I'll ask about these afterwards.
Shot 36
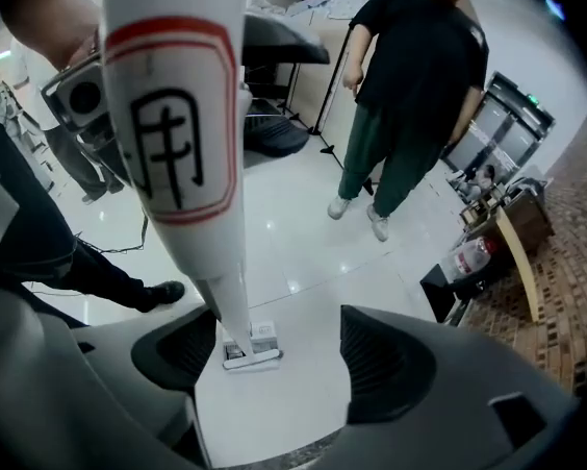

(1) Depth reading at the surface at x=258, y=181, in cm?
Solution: 111.7
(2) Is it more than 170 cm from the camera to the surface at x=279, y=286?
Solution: no
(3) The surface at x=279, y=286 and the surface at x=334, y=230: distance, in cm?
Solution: 52.2
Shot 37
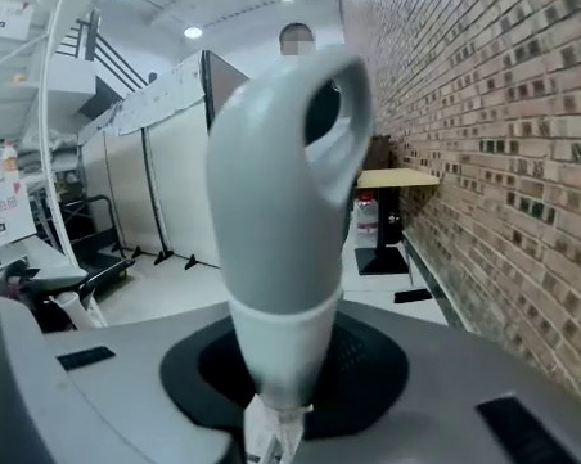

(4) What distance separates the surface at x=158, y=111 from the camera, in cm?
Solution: 124.4
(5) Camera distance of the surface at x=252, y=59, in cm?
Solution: 423.0
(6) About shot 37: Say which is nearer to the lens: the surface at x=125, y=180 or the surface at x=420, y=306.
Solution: surface at x=420, y=306
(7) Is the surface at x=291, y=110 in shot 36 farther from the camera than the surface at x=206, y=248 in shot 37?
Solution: yes
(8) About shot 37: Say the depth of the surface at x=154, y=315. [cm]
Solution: 114.1
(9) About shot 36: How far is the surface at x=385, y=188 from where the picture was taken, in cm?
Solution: 87.6
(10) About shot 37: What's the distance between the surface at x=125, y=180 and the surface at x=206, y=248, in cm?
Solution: 127.1
